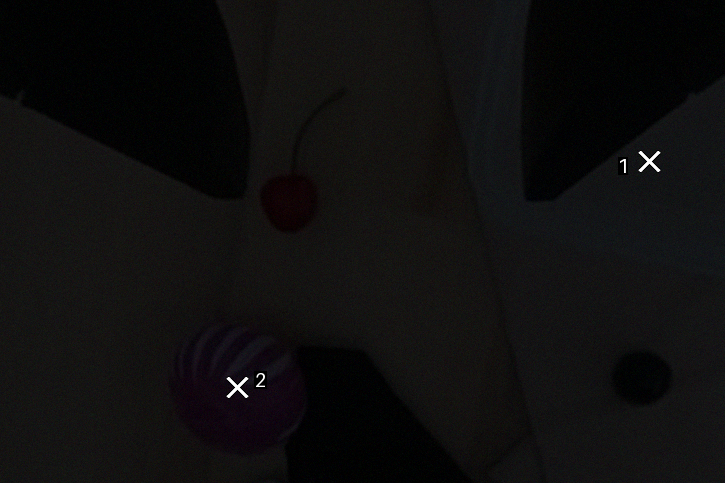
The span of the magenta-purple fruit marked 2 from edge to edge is 5.2 cm.
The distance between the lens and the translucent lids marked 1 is 35.4 cm.
